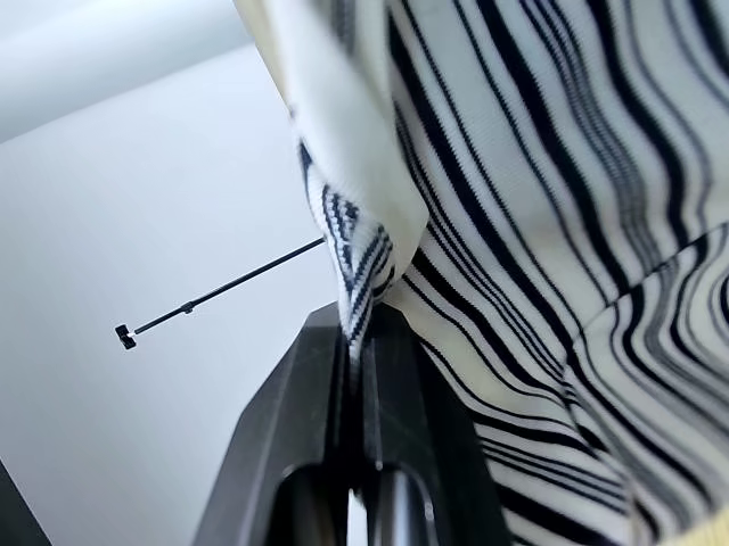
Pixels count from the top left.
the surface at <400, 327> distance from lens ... 7.0 cm
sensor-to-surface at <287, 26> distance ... 7.1 cm
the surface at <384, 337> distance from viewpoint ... 6.5 cm
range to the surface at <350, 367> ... 6.3 cm
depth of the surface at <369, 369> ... 5.9 cm
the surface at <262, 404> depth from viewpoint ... 6.1 cm
